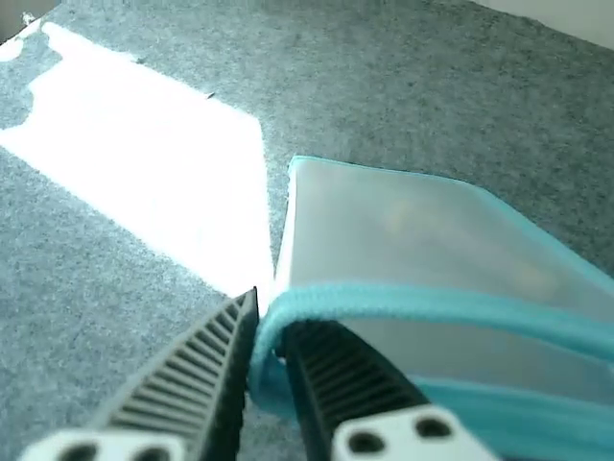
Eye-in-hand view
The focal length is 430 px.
What's the camera depth reading for the surface at (67,406)? Give it in inches. A rough figure will do. Leave out the unit. 9
Give me the depth of the surface at (577,238). Give it in inches. A rough figure will do. Leave out the unit. 10
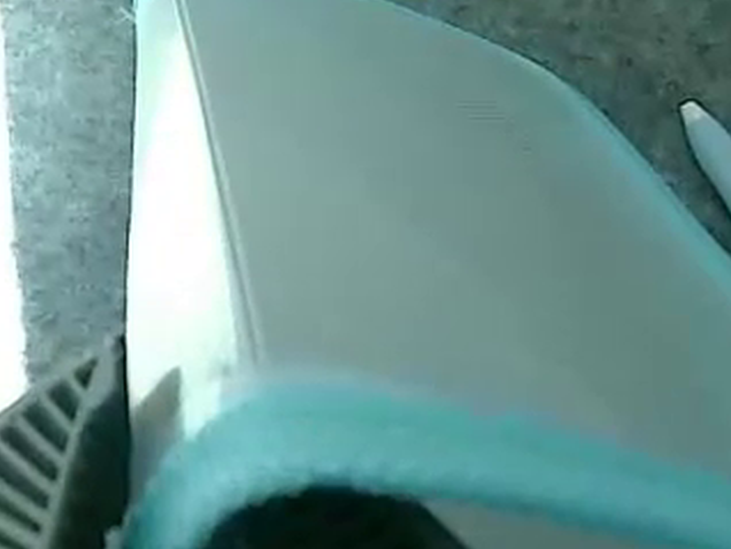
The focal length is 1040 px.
What's the camera depth reading for the surface at (332,545)? Give it in inches. A rough figure will do. Leave out the unit. 4
Give me the depth of the surface at (536,35). Give it in inches. A rough figure will do. Leave out the unit. 12
